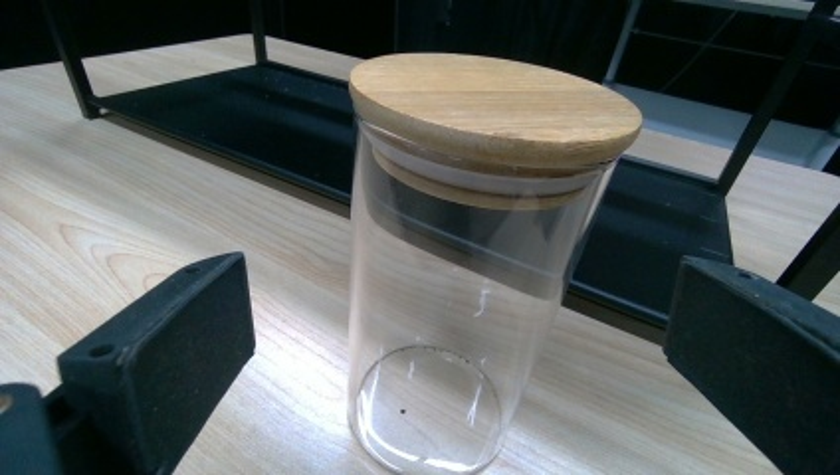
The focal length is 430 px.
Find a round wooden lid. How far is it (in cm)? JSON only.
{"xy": [512, 115], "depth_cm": 8.4}
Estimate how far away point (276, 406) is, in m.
0.17
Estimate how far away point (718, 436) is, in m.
0.17
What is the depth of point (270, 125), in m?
0.36
